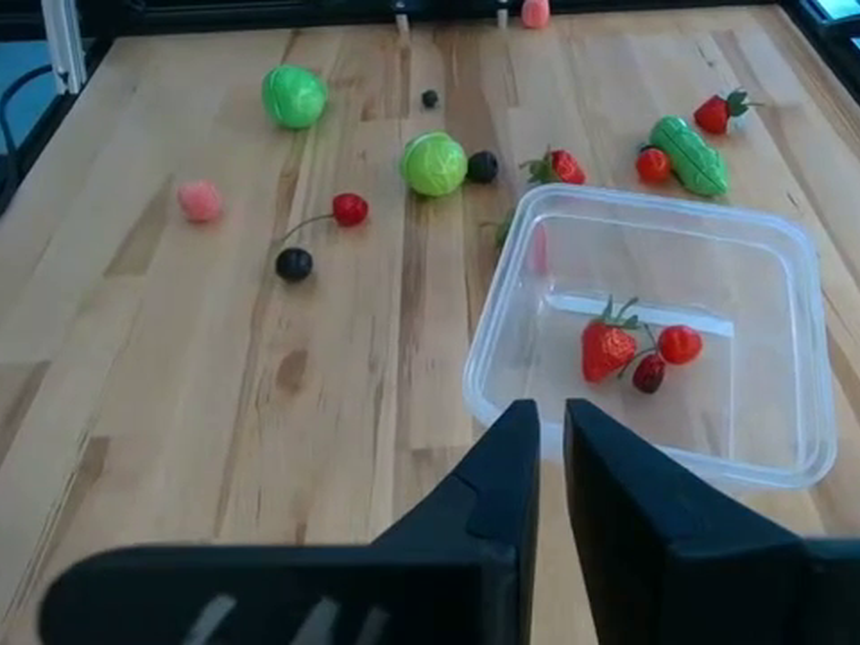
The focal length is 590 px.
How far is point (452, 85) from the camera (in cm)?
53.5
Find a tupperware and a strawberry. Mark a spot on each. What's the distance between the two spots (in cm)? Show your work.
Tupperware: at (670, 205), depth ~ 33.9 cm
Strawberry: at (608, 346), depth ~ 32.6 cm
Offset across the image ~ 9.0 cm
Depth offset = 33.9 - 32.6 = 1.3 cm
Distance = sqrt(offset across the image**2 + depth offset**2) = sqrt(9.0**2 + 1.3**2) = 9.1 cm
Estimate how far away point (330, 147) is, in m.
0.480
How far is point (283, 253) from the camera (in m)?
0.386
